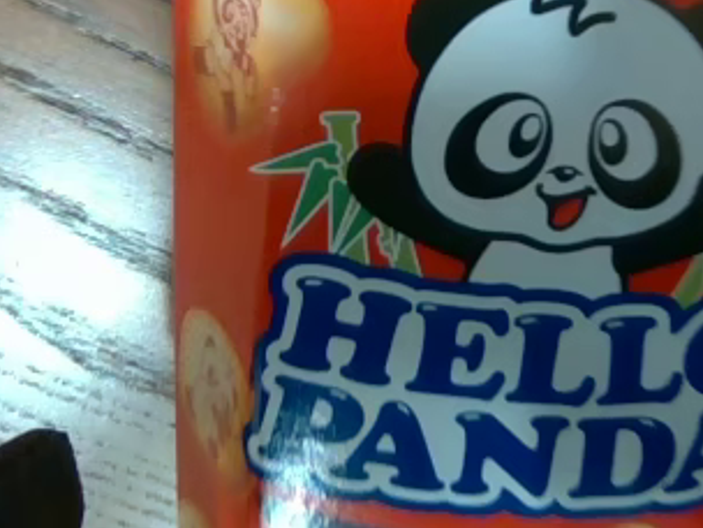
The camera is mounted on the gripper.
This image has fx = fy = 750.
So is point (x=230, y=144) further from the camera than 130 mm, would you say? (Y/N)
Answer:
N
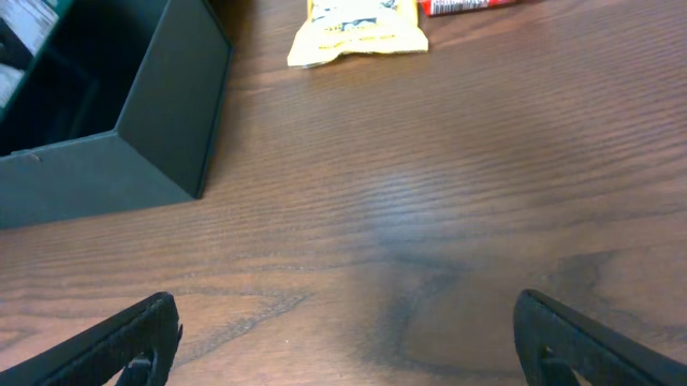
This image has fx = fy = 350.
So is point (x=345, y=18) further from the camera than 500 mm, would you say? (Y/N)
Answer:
N
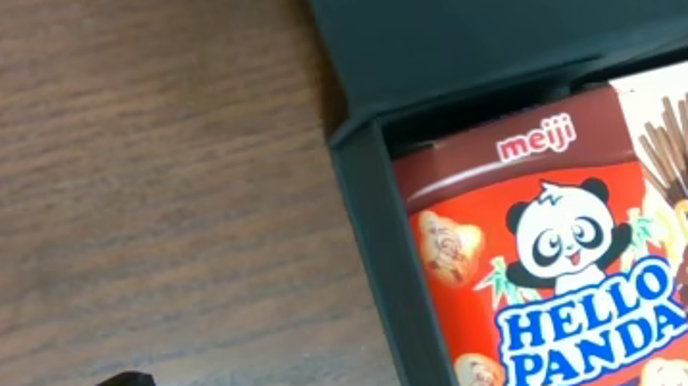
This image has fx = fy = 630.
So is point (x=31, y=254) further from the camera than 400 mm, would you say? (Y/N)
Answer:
N
